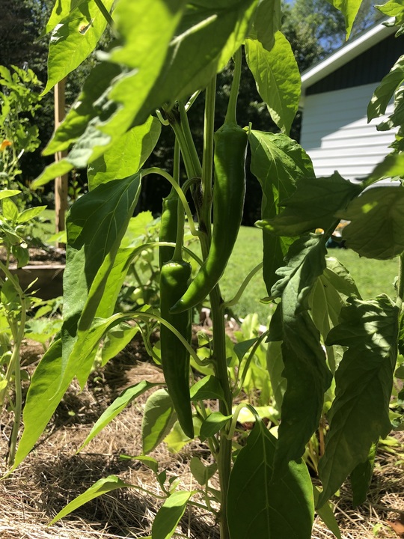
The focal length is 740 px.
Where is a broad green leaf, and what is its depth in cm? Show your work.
Pixel: (301, 349)
Endpoints: (297, 457), (304, 237)
Size in pixels = sqrt((304 - 297)**2 + (457 - 237)**2) = 220 px
Real size ~ 14.3 cm
Depth = focal length * real size / size in pixels = 740 * 14.3 / 220 = 48.1 cm
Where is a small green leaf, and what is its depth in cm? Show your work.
Pixel: (359, 387)
Endpoints: (322, 504), (380, 296)
Size in pixels = sqrt((380 - 322)**2 + (504 - 296)**2) = 216 px
Real size ~ 14.5 cm
Depth = focal length * real size / size in pixels = 740 * 14.5 / 216 = 49.7 cm
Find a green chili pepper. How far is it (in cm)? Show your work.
Pixel: (221, 212)
Endpoints: (200, 302), (239, 126)
Size in pixels = sqrt((239 - 200)**2 + (302 - 126)**2) = 180 px
Real size ~ 12.6 cm
Depth = focal length * real size / size in pixels = 740 * 12.6 / 180 = 51.8 cm
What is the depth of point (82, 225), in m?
0.517
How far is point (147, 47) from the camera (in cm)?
40.0
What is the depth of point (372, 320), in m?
0.510
